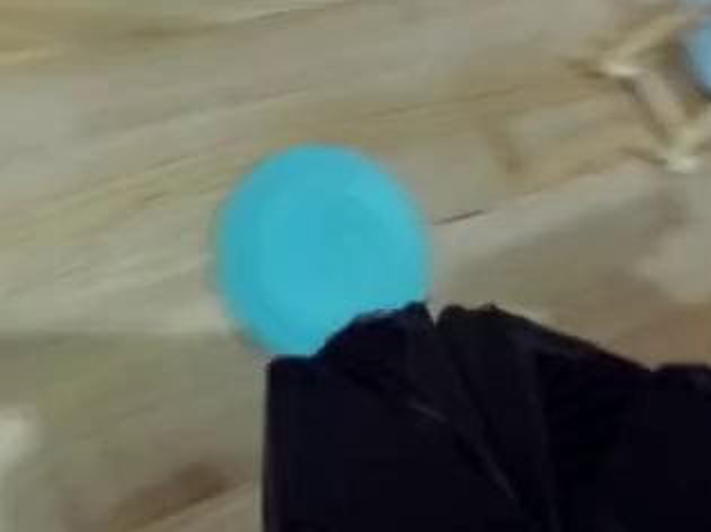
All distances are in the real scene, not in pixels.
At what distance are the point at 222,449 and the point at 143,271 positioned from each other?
9.4 centimetres

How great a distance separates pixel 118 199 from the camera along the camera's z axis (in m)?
0.392

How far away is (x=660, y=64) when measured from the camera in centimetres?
55.3

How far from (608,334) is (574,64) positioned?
0.547ft

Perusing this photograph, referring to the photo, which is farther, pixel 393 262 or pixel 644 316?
pixel 644 316

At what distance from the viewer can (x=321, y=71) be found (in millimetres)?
453

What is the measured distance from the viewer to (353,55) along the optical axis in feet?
1.522

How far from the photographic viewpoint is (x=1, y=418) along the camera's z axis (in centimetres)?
34.9

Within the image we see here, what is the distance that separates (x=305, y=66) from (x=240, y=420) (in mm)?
195

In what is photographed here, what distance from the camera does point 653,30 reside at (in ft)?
1.748

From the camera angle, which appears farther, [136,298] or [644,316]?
[644,316]

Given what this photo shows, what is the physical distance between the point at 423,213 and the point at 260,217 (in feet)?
0.316

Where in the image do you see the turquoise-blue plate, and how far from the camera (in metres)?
(319, 244), 0.428 metres

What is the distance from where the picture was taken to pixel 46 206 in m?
0.377

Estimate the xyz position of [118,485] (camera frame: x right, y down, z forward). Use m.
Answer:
(-0.108, 0.100, 0.365)

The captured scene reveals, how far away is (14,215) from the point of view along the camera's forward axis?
0.370 m

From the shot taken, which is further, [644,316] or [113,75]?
[644,316]

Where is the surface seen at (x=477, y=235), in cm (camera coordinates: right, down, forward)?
(6.7, -1.7, 47.3)
